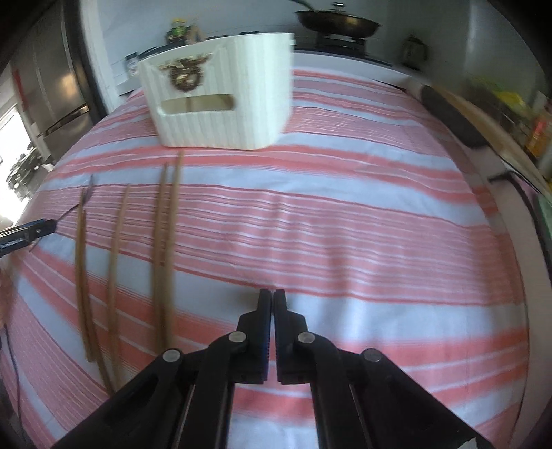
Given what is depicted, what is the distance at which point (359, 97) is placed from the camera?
31.8 centimetres

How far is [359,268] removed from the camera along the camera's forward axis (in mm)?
135

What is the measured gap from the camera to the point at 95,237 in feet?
0.516

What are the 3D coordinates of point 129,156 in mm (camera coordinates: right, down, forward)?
(-201, -115, 231)

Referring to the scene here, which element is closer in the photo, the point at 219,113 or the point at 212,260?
the point at 212,260

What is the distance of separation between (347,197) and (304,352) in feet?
0.447

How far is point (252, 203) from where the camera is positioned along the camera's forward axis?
0.169 meters

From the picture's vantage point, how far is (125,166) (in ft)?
0.715

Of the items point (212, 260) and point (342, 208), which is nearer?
point (212, 260)

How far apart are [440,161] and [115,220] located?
0.381 metres

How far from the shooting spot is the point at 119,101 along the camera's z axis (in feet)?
1.799

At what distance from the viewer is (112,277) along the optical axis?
133 millimetres

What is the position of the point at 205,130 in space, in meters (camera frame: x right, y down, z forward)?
(-0.073, -0.117, 0.200)

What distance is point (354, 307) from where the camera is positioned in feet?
0.395

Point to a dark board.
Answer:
[452,117]

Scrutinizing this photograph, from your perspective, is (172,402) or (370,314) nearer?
(172,402)

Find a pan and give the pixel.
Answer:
[338,24]

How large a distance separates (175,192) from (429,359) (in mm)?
246

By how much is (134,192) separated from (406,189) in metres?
0.279
